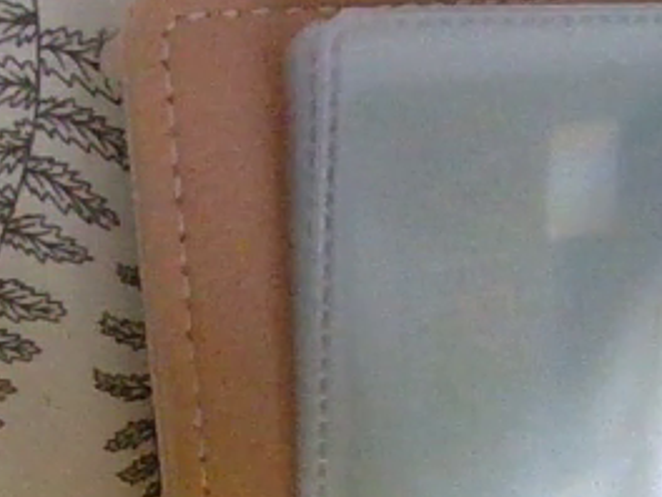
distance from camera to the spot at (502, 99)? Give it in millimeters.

roughly 95 mm

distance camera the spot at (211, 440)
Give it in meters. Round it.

roughly 0.09 m

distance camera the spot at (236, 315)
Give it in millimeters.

roughly 90 mm

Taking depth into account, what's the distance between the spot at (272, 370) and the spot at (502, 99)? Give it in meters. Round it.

roughly 0.03 m

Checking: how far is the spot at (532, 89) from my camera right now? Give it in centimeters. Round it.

roughly 10 cm

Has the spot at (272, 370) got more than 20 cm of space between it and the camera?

no

